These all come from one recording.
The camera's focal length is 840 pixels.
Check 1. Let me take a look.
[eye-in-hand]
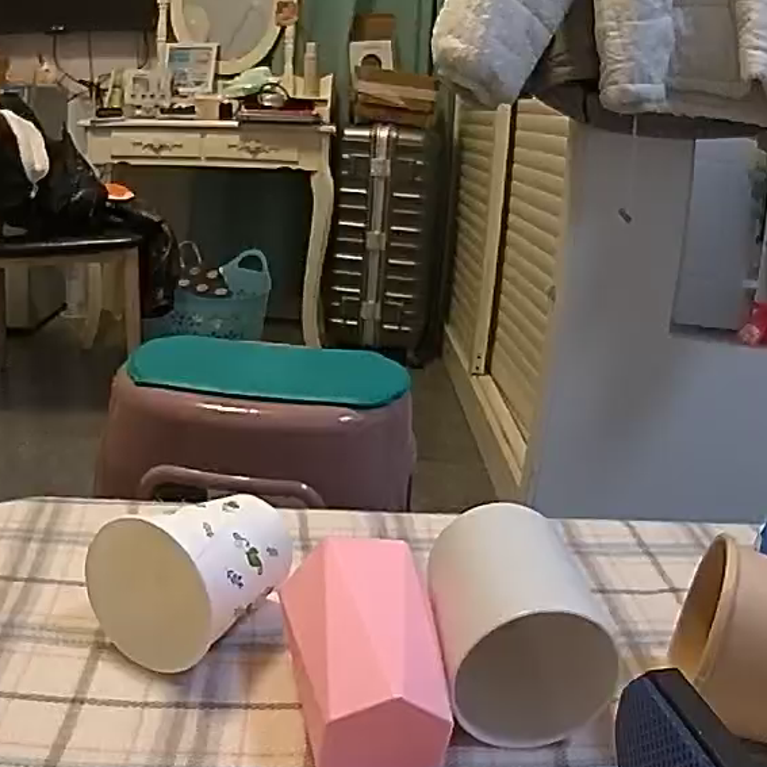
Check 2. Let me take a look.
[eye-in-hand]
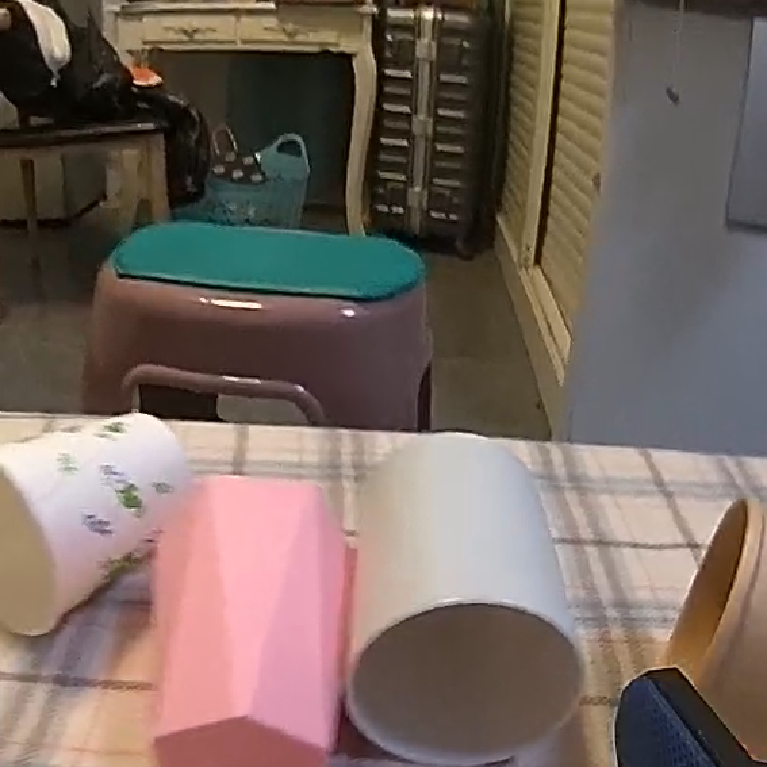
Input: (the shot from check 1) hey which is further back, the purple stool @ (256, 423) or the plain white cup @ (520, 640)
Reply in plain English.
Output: The purple stool is the more distant one.
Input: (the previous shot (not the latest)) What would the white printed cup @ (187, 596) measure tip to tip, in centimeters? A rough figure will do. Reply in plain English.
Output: Approximately 10 cm.
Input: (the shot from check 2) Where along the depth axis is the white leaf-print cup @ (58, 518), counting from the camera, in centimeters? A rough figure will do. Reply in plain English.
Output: 27 cm.
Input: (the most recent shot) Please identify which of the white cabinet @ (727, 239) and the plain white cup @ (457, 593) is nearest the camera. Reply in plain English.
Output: The plain white cup is in front.
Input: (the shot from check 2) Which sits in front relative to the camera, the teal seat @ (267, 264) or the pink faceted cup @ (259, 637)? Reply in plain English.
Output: The pink faceted cup.
